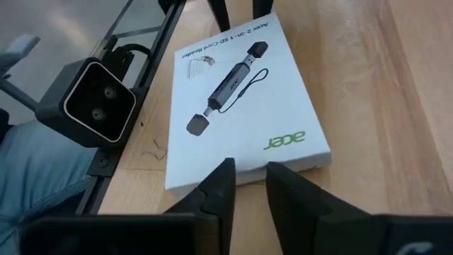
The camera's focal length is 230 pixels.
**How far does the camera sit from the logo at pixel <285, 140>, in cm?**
The depth is 11.1 centimeters.

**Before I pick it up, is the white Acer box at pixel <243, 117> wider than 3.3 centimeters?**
yes

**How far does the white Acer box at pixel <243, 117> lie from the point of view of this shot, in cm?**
The depth is 12.7 centimeters.

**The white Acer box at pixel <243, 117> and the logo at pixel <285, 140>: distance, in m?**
The distance is about 0.028 meters.

